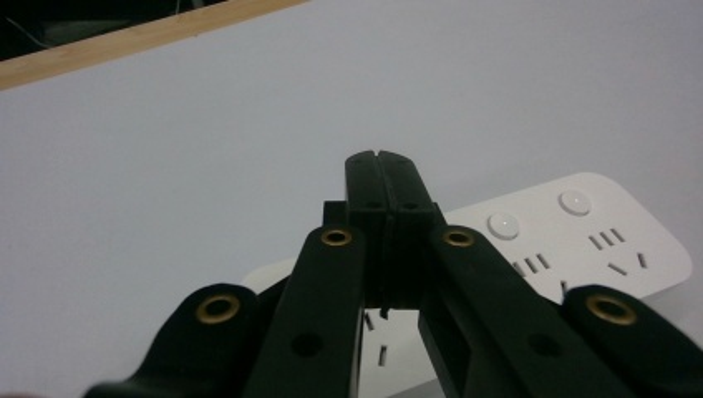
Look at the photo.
Q: Is it more than 220 millimeters from the camera to the power strip at <579, 241>?
A: no
Q: What is the distance between the camera and point <571, 116>? Tell me briefly.
A: Close to 274 millimeters.
Q: Which has the larger distance to the camera, point <486, 72> or point <4, 203>? Answer in a sentence.
A: Point <486, 72> is more distant.
Q: Report the depth value at point <120, 198>. Answer in a sentence.
A: I'd estimate 230 millimeters.
